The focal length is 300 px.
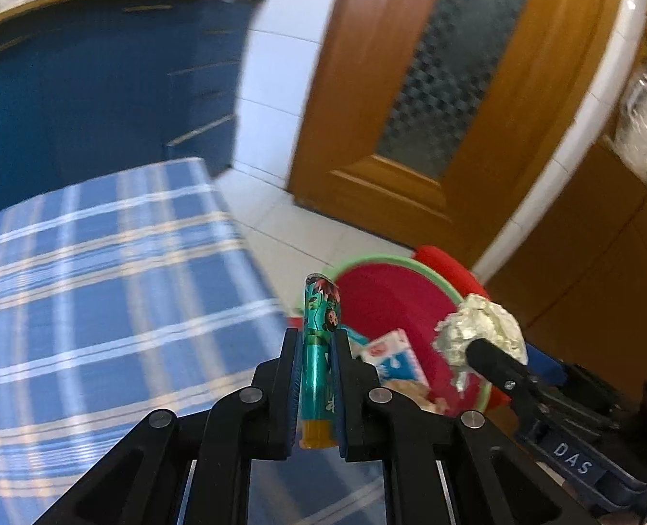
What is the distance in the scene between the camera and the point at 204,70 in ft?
2.490

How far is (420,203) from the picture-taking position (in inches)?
40.44

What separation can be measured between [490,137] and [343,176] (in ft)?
1.767

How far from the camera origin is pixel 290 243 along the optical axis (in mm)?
1051

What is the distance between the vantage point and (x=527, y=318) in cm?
66.5

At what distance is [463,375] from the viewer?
6.55 inches

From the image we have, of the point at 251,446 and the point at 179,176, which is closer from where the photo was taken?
the point at 251,446

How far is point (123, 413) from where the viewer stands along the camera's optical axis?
136mm

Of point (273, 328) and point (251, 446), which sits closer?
point (251, 446)

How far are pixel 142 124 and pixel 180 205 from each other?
24.82 inches

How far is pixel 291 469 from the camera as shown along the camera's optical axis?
0.481ft

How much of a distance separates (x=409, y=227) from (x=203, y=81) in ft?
2.997

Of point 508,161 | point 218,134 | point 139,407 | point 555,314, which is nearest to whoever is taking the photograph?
point 139,407

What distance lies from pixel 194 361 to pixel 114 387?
60mm

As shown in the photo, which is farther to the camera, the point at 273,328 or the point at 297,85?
the point at 297,85

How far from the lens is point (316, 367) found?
0.112 m

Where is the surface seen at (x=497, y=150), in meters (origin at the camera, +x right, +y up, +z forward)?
(0.573, 0.369, 0.810)

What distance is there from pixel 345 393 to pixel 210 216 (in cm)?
23.0

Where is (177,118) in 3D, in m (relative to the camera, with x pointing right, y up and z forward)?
(-0.459, 0.458, 0.780)

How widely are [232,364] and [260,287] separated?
0.221 ft

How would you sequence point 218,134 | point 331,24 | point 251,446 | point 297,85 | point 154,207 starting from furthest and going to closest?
point 218,134, point 297,85, point 331,24, point 154,207, point 251,446

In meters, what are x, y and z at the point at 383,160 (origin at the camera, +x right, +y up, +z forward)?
(0.207, 0.347, 0.962)

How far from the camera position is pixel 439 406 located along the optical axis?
31.6 centimetres
